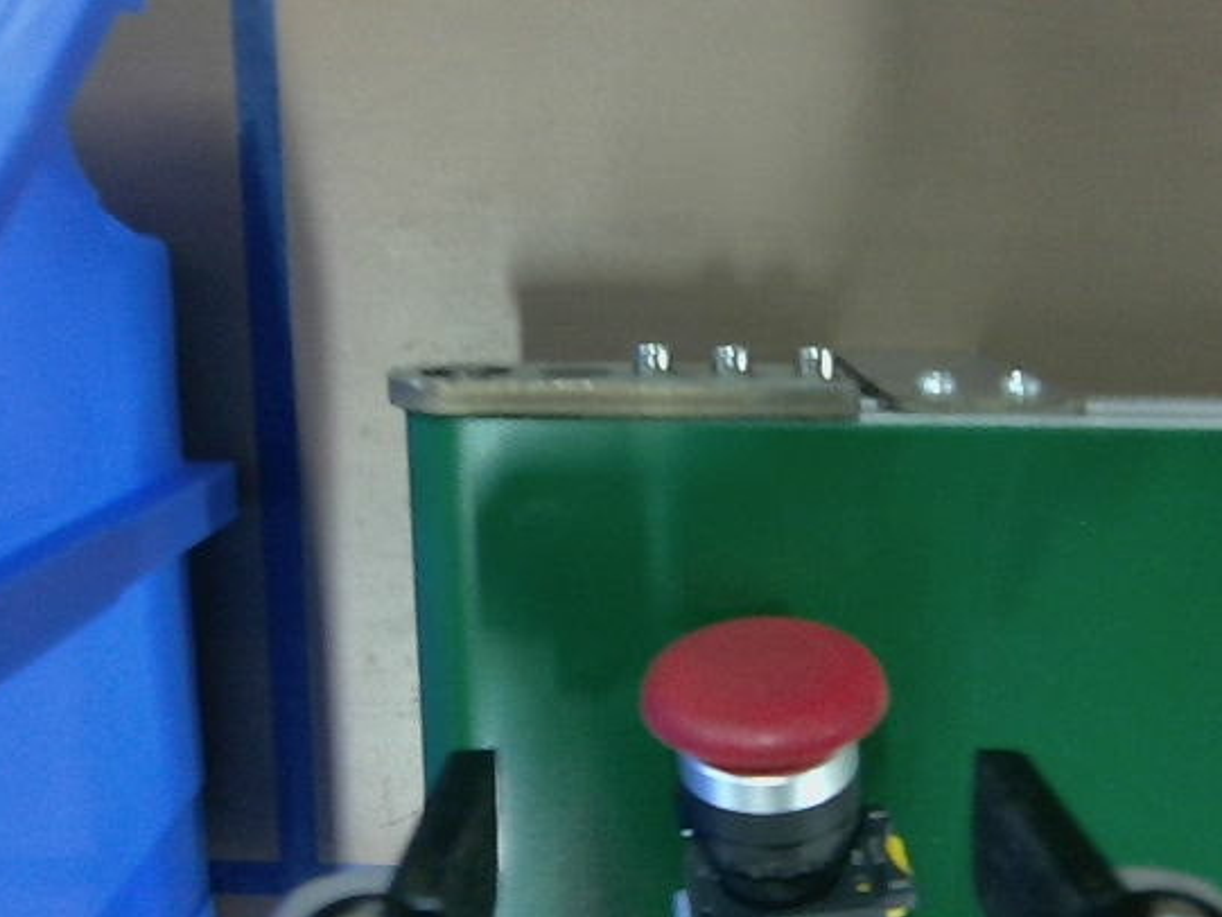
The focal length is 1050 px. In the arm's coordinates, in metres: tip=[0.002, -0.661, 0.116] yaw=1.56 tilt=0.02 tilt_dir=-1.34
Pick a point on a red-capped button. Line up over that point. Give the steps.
Red-capped button: pixel (755, 694)
Where the gripper would land: (746, 768)
Gap right in the image ~ 0.002 m
Gap up in the image ~ 0.009 m
Image right, in the arm's axes = (cos(yaw), sin(yaw)) = (cos(1.56), sin(1.56)) = (0.011, 1.000)
Image up, in the arm's axes = (-sin(yaw), cos(yaw)) = (-1.000, 0.011)
Move = gap right * image right + gap up * image up = 0.002 * (0.011, 1.000) + 0.009 * (-1.000, 0.011) = (-0.009, 0.002) m
Target = tip + move = (0.002, -0.661) + (-0.009, 0.002) = (-0.007, -0.659) m
Length of the move = sqrt((-0.009)**2 + 0.002**2) = 0.009 m
Lined up before the move (within 0.02 m)? 0.009 < 0.02, so yes
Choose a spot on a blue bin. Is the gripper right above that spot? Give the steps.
Blue bin: pixel (71, 502)
Where the gripper would land: (746, 768)
Gap right in the image ~ -0.125 m
Gap up in the image ~ 0.039 m
Image right, in the arm's axes = (cos(yaw), sin(yaw)) = (cos(1.56), sin(1.56)) = (0.011, 1.000)
Image up, in the arm's axes = (-sin(yaw), cos(yaw)) = (-1.000, 0.011)
Move = gap right * image right + gap up * image up = -0.125 * (0.011, 1.000) + 0.039 * (-1.000, 0.011) = (-0.040, -0.125) m
Target = tip + move = (0.002, -0.661) + (-0.040, -0.125) = (-0.038, -0.786) m
Length of the move = sqrt((-0.040)**2 + (-0.125)**2) = 0.131 m
Lined up (within 0.02 m)? 0.131 >= 0.02, so no
